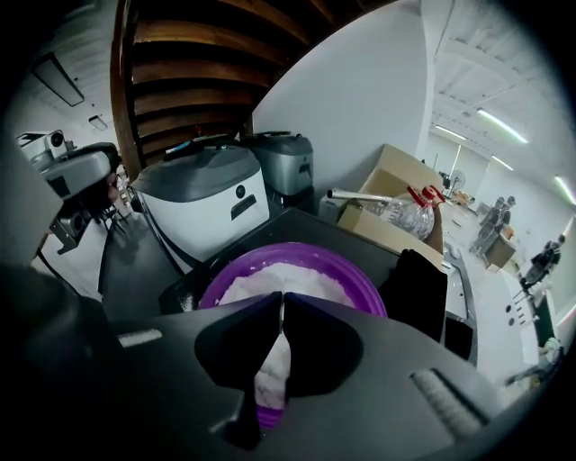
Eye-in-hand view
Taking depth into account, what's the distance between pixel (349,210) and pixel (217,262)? I'd say 0.563m.
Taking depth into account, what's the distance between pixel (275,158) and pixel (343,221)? I'd say 0.597m.
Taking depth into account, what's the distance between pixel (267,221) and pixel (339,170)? I'd say 1.056m.
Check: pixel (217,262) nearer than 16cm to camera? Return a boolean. false
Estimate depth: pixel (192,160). About 0.374m.
